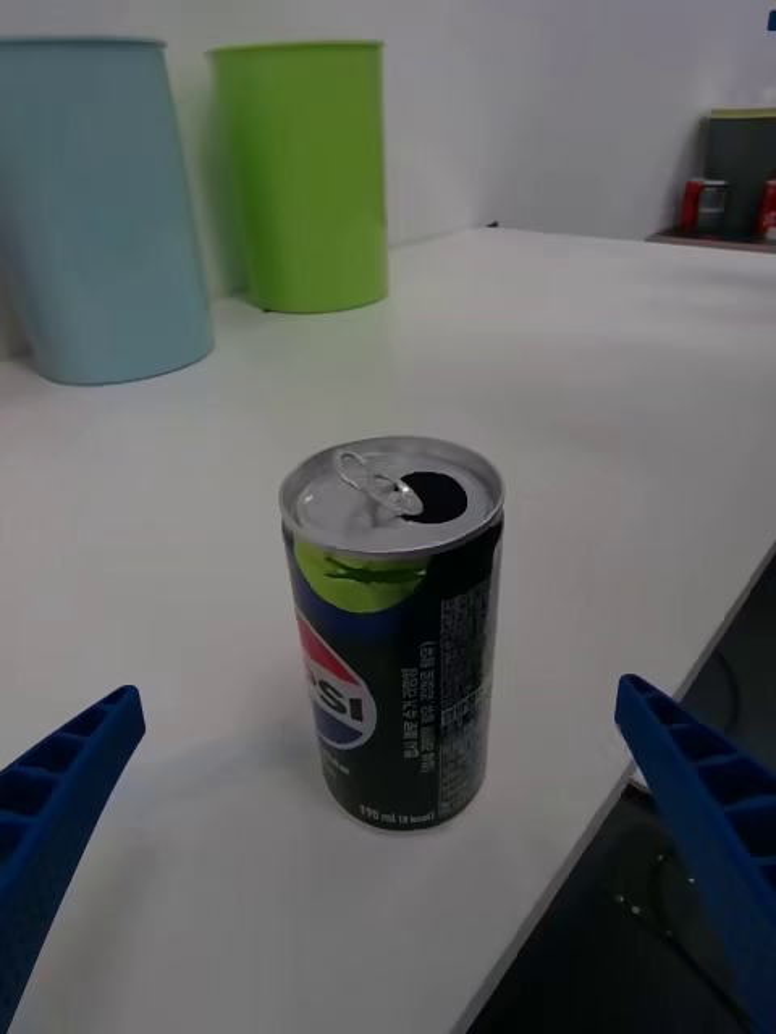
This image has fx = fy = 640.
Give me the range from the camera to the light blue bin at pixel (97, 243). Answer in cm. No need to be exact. 45 centimetres.
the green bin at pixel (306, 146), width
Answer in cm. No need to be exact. 14 centimetres.
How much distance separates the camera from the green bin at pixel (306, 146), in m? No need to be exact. 0.56 metres.
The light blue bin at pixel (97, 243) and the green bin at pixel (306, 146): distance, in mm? 219 millimetres.
